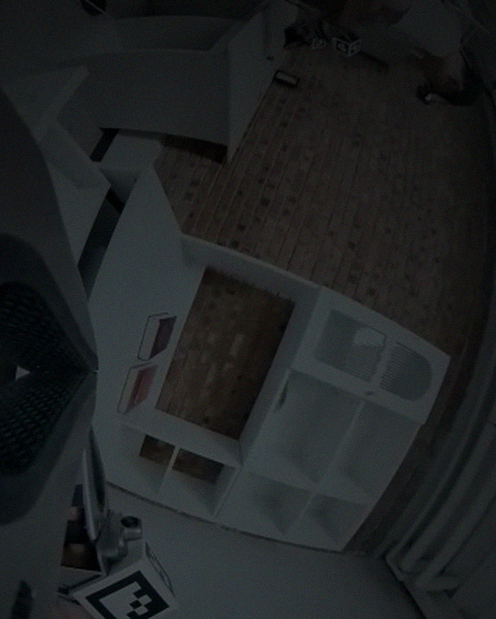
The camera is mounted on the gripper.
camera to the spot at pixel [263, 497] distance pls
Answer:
about 94.0 cm
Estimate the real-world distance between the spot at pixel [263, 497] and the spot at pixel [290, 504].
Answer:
about 16.8 cm
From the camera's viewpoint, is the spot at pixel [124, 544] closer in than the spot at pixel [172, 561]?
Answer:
yes
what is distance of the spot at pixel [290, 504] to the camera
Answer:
about 83.7 cm
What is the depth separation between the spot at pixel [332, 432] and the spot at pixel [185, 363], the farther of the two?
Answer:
about 17.5 cm
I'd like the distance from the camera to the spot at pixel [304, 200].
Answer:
about 119.7 cm
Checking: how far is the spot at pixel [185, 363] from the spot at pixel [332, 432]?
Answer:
about 72.5 cm
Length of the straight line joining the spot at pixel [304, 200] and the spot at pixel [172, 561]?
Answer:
about 187.7 cm
